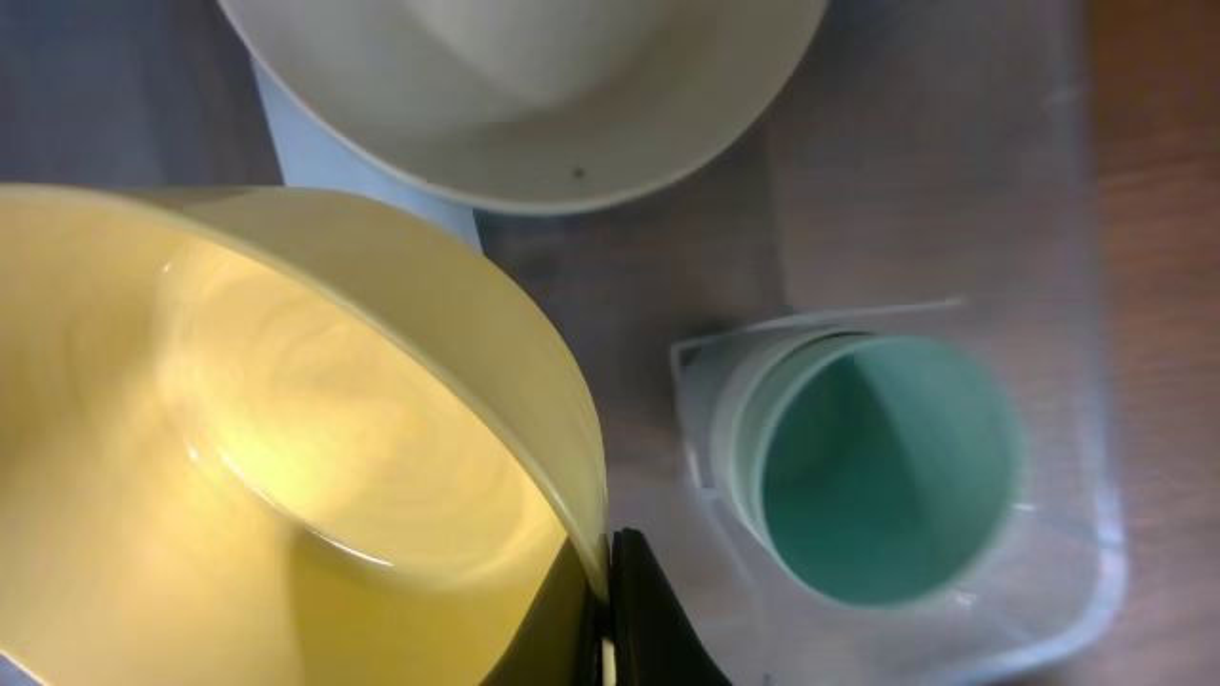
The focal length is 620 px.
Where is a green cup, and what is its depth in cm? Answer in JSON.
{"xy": [866, 444], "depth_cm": 23.5}
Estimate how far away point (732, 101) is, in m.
0.217
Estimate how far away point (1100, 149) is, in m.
0.313
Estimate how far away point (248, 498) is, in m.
0.145
